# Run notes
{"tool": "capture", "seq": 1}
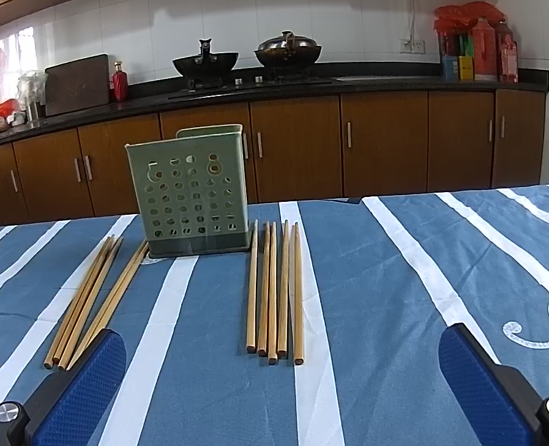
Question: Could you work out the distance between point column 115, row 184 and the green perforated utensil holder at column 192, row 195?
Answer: 51.8 inches

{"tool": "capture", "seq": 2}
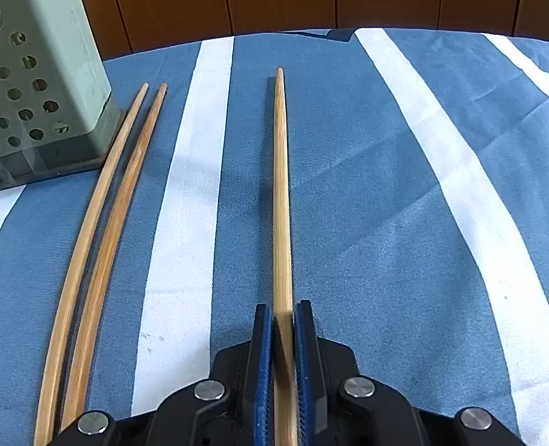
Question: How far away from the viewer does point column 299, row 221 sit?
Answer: 6.4 inches

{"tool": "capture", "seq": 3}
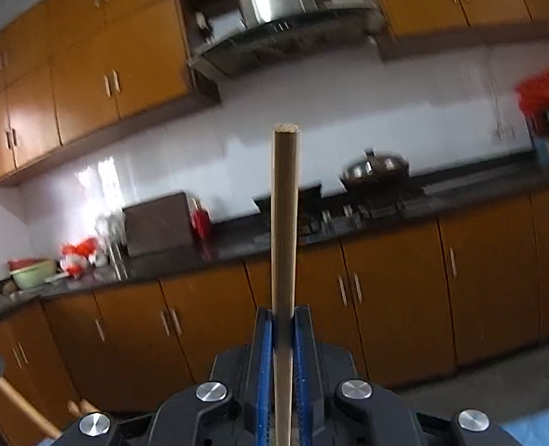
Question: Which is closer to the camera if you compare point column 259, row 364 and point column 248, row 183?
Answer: point column 259, row 364

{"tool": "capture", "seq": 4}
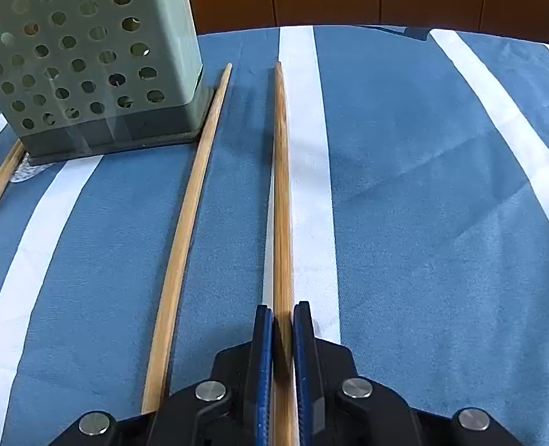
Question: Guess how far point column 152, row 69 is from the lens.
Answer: 6.9 inches

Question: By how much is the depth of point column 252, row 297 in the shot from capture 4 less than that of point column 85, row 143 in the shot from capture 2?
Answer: 2.1 inches

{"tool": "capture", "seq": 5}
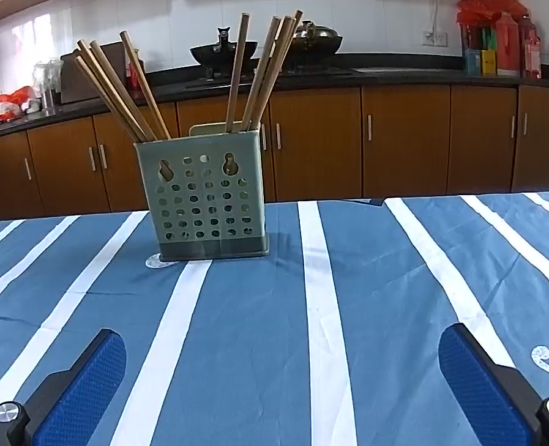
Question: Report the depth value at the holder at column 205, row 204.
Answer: 16.2 inches

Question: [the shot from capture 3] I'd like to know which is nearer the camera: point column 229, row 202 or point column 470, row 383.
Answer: point column 470, row 383

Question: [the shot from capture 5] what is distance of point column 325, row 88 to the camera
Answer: 58.0 inches

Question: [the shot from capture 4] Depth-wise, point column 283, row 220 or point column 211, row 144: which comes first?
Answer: point column 283, row 220

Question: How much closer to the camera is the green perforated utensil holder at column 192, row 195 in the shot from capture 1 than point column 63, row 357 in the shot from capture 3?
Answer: 50.9 inches

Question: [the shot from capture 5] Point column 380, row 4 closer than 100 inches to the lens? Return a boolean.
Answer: true

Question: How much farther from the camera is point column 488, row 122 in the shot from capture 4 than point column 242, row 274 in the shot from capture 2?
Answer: 1.9 inches

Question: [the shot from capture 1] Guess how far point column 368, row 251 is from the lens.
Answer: 17.1 inches

